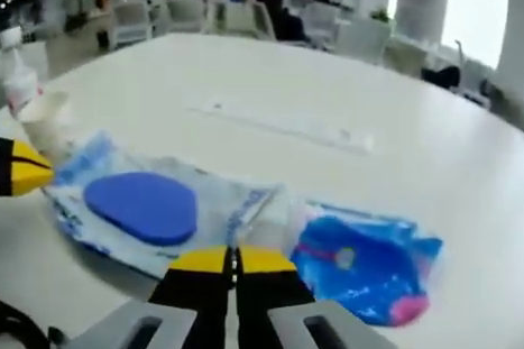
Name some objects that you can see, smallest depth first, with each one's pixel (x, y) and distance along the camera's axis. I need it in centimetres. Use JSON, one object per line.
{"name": "blue plastic package", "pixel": [378, 271], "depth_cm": 13.5}
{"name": "white paper cup", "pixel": [47, 120], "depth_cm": 18.8}
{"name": "clear plastic ruler", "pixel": [320, 131], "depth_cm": 31.9}
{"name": "white office chair", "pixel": [366, 39], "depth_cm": 175.1}
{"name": "white office chair", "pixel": [255, 17], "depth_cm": 194.9}
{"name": "white office chair", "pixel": [319, 19], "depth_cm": 228.6}
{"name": "white office chair", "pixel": [131, 23], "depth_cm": 244.3}

